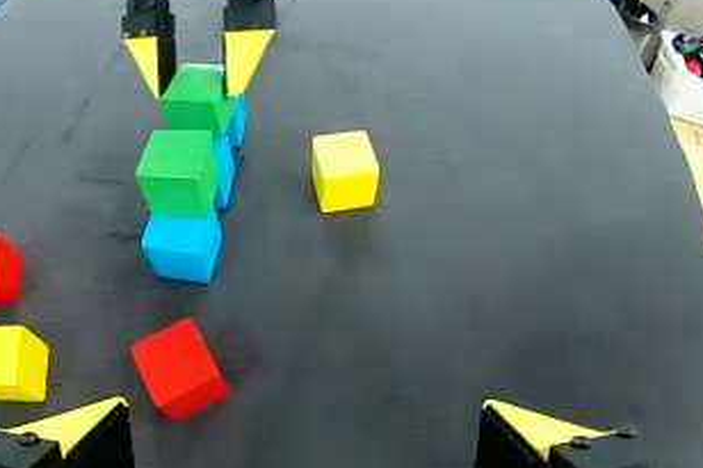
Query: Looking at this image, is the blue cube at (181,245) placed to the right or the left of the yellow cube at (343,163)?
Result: left
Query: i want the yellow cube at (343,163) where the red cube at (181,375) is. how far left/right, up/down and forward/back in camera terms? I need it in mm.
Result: left: 70 / down: 94 / back: 60
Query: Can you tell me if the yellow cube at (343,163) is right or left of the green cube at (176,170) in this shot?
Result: right
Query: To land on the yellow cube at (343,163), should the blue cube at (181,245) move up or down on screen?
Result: up
